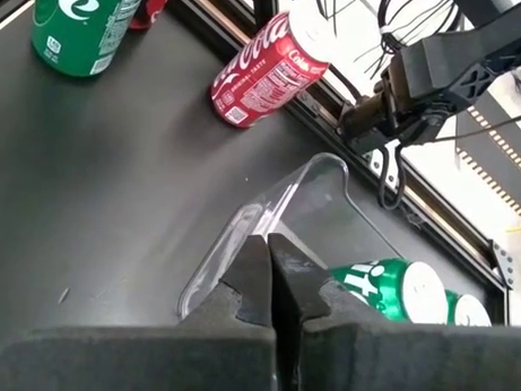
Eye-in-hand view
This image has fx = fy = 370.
The breadth of the red soda can at column 280, row 63 is about 2.4 in.
Physically, the red soda can at column 280, row 63 is about 5.1 in in length.
The red soda can at column 280, row 63 and the green can at column 81, row 11 sit about 6.0 in from each other.
